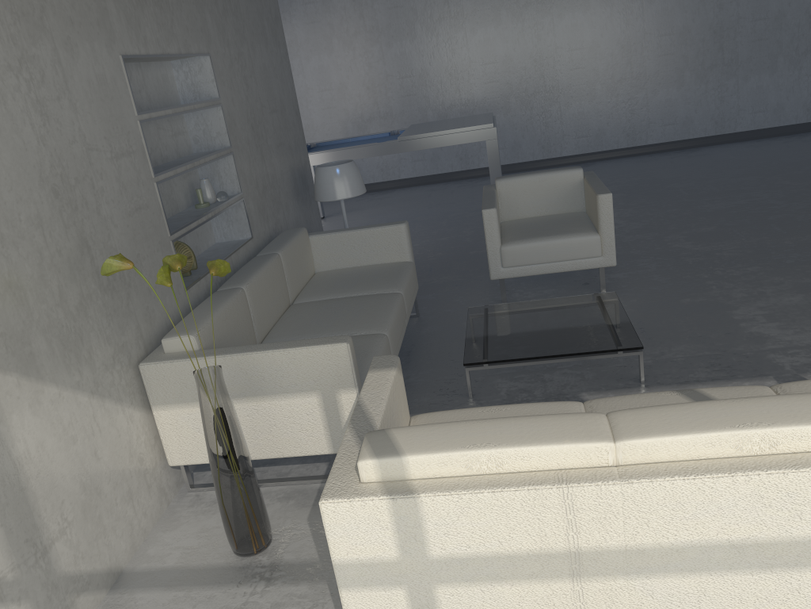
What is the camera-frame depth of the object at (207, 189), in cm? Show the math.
Edge pixels: (205, 178), (210, 204)
Real size parallel to the image plane ≈ 13.7 cm
Size in pixels = sqrt((210 - 205)^2 + (204 - 178)^2) = 26 px
Focal length ≈ 700 px
Distance from the camera = focal length * real size / size in pixels = 700 * 13.7 / 26 = 368.8 cm
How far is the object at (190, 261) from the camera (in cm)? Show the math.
Edge pixels: (179, 240), (189, 276)
Real size parallel to the image plane ≈ 17.5 cm
Size in pixels = sqrt((189 - 179)^2 + (276 - 240)^2) = 37 px
Distance from the camera = focal length * real size / size in pixels = 700 * 17.5 / 37 = 331.1 cm
